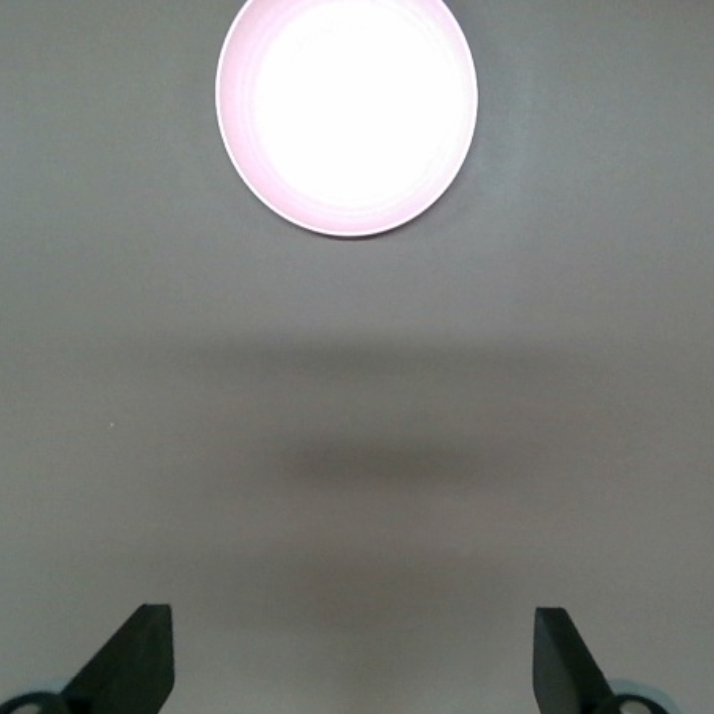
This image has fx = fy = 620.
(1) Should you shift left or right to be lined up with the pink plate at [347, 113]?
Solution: Should be left.
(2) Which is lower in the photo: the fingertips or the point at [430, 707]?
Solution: The point at [430, 707] is lower in the photo.
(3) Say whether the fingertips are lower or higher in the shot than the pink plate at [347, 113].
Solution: In the shot, the fingertips appear lower than the pink plate at [347, 113].
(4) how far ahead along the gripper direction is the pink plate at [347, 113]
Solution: 33.9 cm or so.
